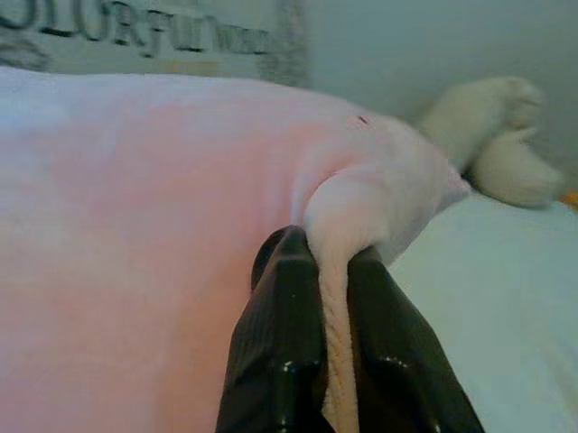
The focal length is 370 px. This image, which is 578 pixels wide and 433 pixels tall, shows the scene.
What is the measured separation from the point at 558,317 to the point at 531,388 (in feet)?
0.562

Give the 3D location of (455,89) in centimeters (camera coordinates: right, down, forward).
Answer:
(44.1, -32.9, 96.8)

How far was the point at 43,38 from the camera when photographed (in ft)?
1.370

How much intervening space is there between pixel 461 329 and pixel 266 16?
2.651 feet

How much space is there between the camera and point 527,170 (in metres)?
0.868

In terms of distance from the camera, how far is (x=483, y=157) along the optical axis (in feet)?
3.021

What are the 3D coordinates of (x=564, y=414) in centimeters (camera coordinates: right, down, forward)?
(25.9, 18.9, 34.9)

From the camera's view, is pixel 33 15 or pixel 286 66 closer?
pixel 33 15

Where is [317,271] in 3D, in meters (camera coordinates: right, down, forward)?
(0.005, 0.011, 0.067)

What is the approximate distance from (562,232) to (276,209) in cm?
89.4

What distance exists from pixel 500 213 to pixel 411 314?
35.29 inches

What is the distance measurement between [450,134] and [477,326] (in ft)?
1.990

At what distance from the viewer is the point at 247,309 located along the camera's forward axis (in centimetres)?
6.4

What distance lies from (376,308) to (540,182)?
99.0cm

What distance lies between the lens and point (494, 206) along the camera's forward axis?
0.869m

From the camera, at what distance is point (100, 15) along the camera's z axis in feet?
1.568

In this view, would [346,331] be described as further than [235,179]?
No

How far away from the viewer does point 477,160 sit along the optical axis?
3.074 feet

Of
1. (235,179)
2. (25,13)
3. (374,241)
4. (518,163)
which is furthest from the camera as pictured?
(518,163)

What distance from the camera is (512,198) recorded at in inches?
34.93

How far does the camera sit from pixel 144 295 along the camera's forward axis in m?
0.102

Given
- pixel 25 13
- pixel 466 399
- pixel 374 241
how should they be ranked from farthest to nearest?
pixel 25 13, pixel 374 241, pixel 466 399

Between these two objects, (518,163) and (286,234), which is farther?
(518,163)
